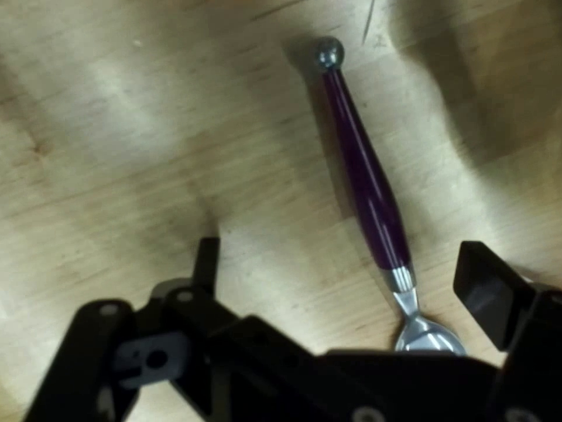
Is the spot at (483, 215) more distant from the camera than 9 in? no
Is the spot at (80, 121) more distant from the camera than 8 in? no
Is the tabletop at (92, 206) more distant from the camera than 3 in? yes
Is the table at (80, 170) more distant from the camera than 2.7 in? yes
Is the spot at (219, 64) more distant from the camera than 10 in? no
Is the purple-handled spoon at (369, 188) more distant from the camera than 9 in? no
